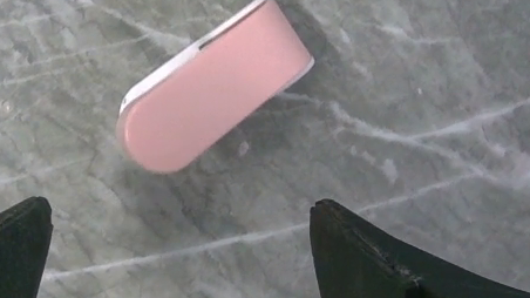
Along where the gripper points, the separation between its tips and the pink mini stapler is 0.027 metres.
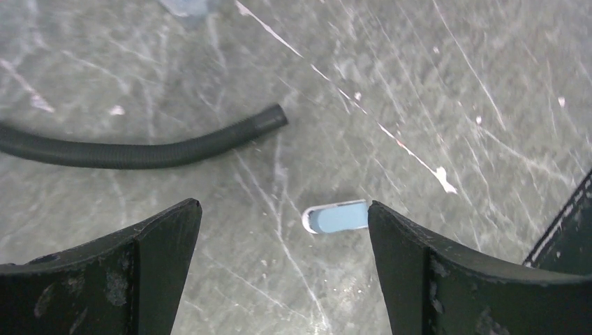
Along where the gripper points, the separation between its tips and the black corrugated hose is 0.112 metres.
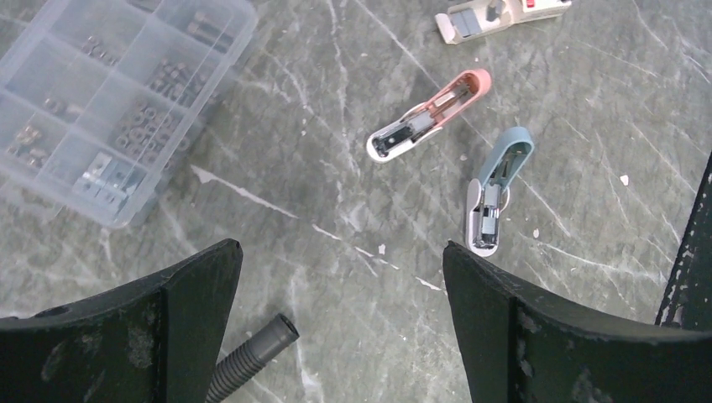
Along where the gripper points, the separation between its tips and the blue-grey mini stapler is 0.123 metres.
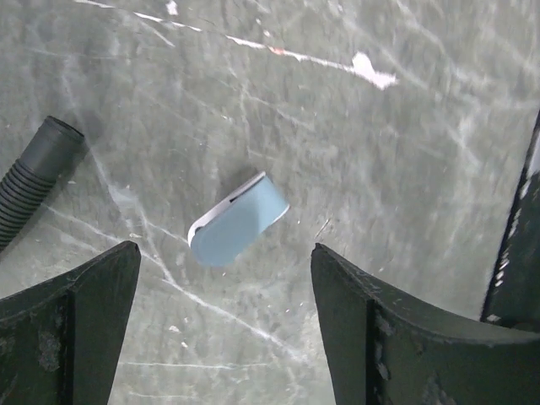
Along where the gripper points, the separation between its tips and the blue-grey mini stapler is 0.032 metres.
